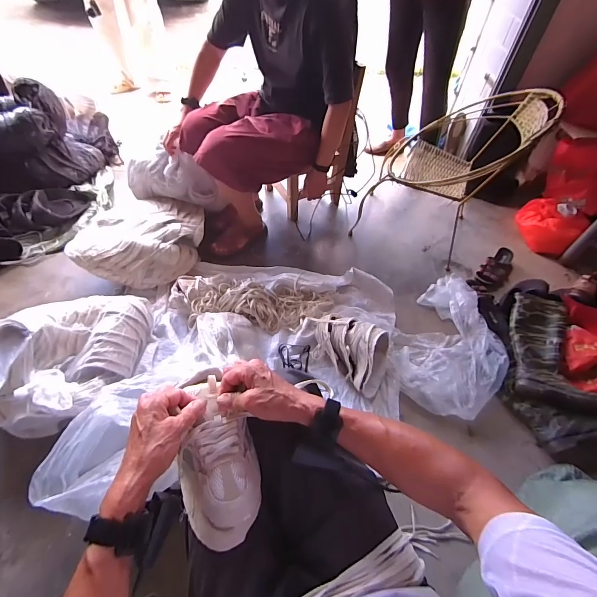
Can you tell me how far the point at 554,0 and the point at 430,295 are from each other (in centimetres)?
123.4

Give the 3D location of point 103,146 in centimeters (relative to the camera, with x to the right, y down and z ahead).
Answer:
(-96.9, -75.3, 165.6)

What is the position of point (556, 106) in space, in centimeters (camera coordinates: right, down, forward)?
(78.0, -58.0, 101.0)

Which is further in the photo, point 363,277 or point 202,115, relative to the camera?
point 363,277

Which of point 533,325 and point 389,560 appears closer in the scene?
point 389,560

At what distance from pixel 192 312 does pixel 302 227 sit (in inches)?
28.48

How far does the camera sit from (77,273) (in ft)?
4.330

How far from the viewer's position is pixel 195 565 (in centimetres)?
43.0

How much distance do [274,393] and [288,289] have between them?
0.838 m

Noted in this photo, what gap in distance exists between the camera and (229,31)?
3.717 ft

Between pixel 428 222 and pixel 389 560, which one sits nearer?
pixel 389 560

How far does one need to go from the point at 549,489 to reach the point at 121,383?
107.6cm

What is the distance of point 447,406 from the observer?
1026 millimetres

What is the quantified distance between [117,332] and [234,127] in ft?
2.392

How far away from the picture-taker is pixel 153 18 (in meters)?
2.070

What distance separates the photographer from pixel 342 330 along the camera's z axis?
1.062 m

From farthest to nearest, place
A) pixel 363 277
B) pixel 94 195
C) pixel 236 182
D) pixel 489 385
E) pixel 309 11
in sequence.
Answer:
pixel 94 195 → pixel 363 277 → pixel 236 182 → pixel 489 385 → pixel 309 11

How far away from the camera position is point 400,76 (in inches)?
65.26

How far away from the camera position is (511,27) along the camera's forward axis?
147.1 centimetres

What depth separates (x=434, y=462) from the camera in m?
0.383

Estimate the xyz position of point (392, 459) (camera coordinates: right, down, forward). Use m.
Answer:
(0.115, 0.197, 0.408)

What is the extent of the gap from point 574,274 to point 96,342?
5.994 ft

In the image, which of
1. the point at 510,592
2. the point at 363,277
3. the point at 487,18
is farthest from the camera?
the point at 487,18
